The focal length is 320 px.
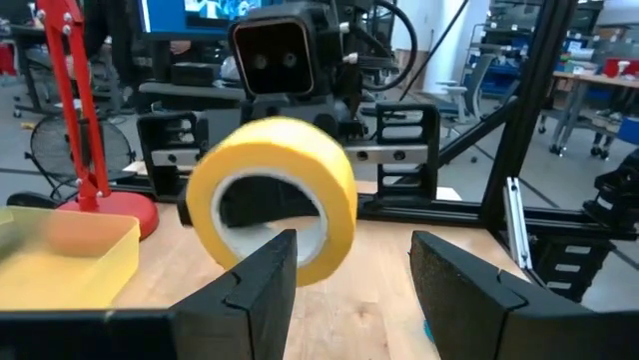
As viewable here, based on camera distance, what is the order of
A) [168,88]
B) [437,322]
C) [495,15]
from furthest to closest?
[495,15], [168,88], [437,322]

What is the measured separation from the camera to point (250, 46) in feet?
0.614

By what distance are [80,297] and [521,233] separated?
0.589 metres

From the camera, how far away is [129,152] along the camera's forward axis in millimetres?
2187

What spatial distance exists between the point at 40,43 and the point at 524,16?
237.94 inches

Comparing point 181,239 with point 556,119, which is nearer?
point 181,239

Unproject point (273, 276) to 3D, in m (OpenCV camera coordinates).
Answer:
(-0.011, 0.021, 0.073)

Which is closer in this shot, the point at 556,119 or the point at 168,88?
the point at 168,88

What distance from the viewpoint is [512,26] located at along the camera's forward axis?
4612mm

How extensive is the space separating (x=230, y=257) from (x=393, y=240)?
17.20 inches

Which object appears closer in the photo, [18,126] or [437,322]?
[437,322]

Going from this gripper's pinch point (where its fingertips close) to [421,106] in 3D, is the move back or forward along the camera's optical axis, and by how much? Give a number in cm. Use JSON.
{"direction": "forward", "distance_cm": 6.4}

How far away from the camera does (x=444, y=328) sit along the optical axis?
0.083 meters

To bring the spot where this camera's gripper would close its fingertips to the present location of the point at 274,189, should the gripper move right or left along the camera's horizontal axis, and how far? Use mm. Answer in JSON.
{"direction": "left", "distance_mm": 29}

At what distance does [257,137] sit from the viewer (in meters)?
0.107

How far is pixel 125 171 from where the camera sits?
634 millimetres

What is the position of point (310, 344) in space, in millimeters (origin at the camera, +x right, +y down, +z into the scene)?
(-12, 168, 336)

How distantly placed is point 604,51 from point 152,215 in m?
5.243

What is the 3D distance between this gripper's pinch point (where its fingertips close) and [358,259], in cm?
38.0

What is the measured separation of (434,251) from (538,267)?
25.98 inches

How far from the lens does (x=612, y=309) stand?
1.637m

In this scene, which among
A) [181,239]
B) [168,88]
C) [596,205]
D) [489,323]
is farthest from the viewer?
[168,88]

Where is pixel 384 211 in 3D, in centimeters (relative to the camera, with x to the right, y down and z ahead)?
(11.3, 5.0, 58.1)

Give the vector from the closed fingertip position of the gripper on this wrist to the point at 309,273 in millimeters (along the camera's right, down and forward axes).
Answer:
(-15, 15, 11)

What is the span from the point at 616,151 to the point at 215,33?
4970 millimetres

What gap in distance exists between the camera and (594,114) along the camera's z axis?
370.0cm

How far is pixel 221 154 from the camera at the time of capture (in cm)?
10.9
